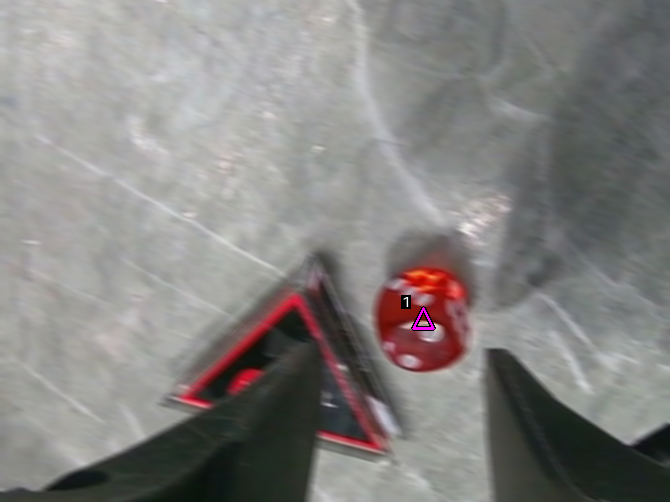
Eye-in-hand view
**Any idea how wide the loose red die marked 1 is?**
2.0 cm

